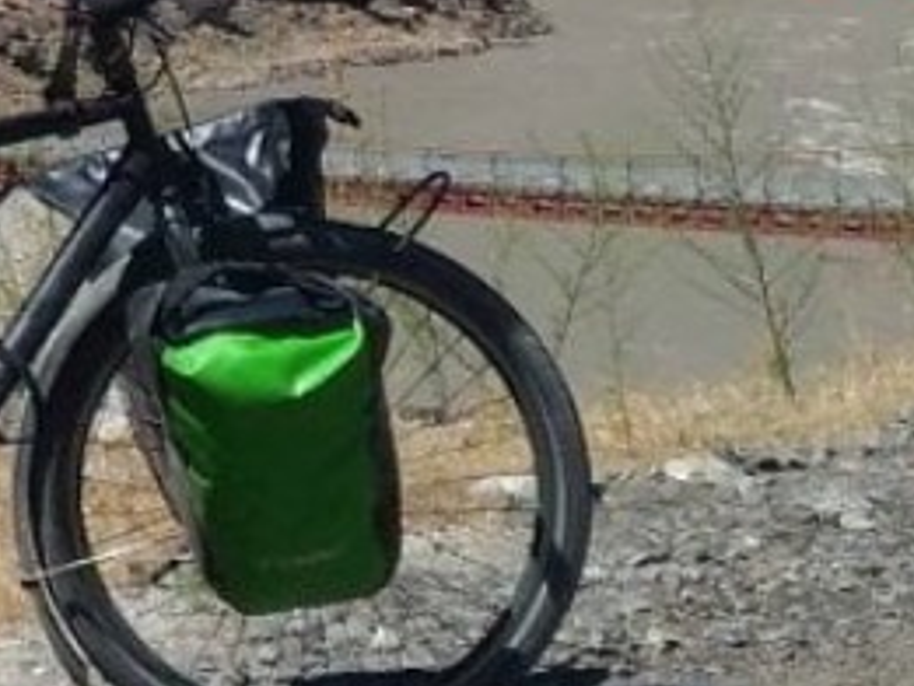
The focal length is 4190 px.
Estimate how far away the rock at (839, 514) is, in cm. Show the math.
Edge pixels: (810, 507), (874, 518)
Real span ~ 11.2 cm
Span in pixels = sqrt((874 - 810)**2 + (518 - 507)**2) = 65 px
Distance = focal length * real span / span in pixels = 4190 * 11.2 / 65 = 722.0 cm
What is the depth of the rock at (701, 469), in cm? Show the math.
Edge pixels: (661, 469), (752, 478)
Real span ~ 17.1 cm
Span in pixels = sqrt((752 - 661)**2 + (478 - 469)**2) = 91 px
Distance = focal length * real span / span in pixels = 4190 * 17.1 / 91 = 787.4 cm
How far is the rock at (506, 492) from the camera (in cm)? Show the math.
Edge pixels: (467, 492), (537, 492)
Real span ~ 10.8 cm
Span in pixels = 537 - 467 = 70 px
Distance = focal length * real span / span in pixels = 4190 * 10.8 / 70 = 646.5 cm
